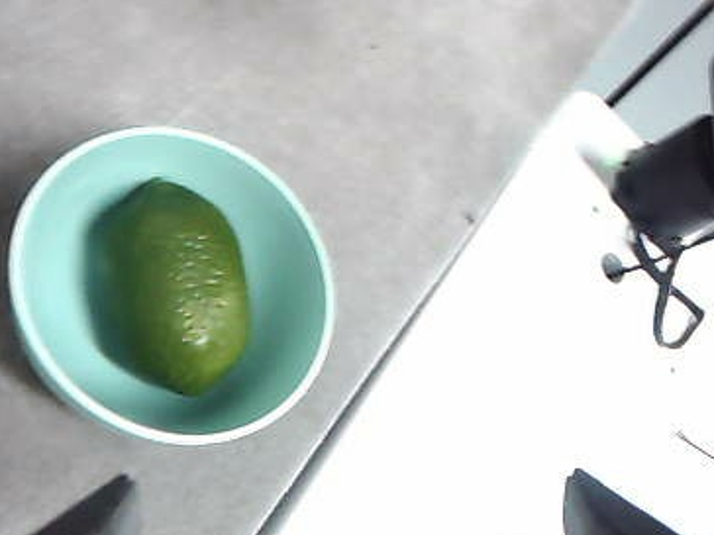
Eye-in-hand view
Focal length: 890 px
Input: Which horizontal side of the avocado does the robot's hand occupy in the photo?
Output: right
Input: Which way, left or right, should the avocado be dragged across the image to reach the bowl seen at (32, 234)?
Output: left
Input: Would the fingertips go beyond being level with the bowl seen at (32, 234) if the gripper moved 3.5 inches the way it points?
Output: no
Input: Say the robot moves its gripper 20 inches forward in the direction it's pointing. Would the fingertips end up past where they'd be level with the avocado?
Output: yes
